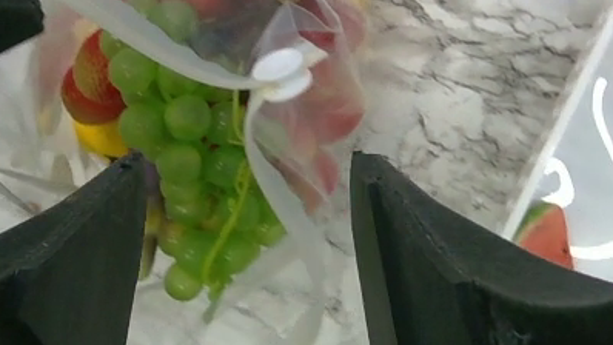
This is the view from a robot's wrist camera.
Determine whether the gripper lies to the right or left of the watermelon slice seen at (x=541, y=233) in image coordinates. left
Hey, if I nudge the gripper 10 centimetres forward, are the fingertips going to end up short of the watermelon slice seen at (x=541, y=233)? no
